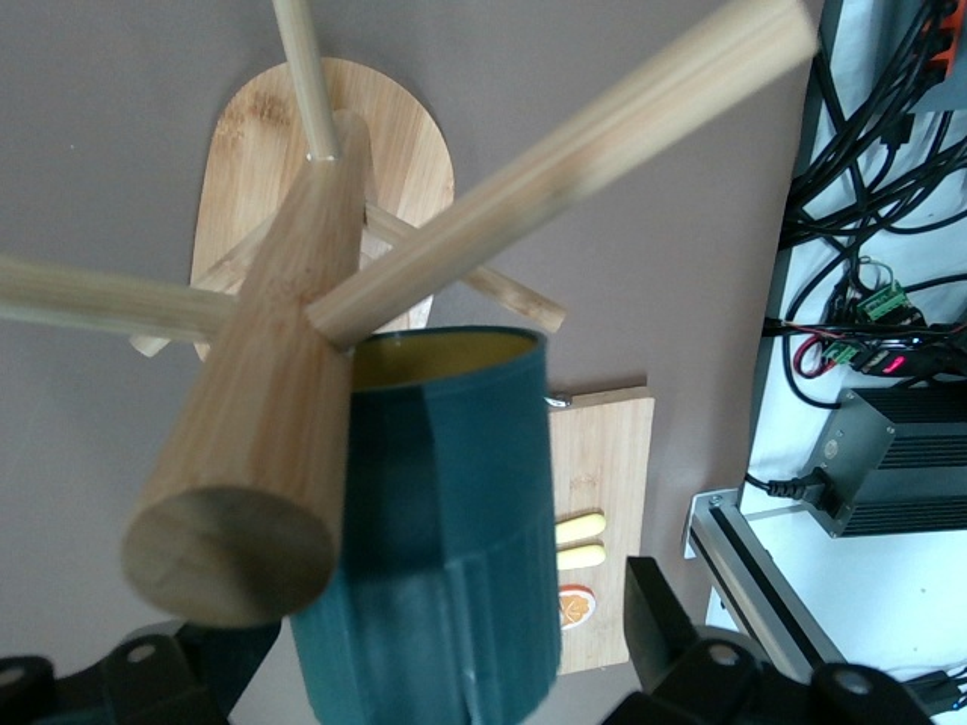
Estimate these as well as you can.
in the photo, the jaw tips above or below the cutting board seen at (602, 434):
below
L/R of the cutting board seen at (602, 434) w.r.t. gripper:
right
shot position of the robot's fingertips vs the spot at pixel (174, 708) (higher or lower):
higher
